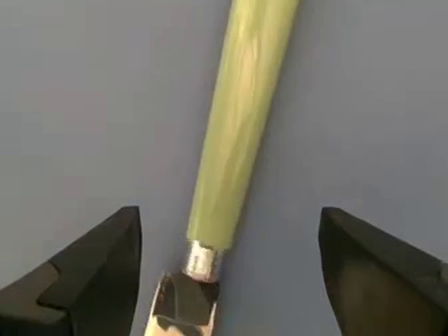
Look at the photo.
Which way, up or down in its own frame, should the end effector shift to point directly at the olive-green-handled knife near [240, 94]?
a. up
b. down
a
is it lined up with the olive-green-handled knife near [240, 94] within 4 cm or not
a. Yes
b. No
a
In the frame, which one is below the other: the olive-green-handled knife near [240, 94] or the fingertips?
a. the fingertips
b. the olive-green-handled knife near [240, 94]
a
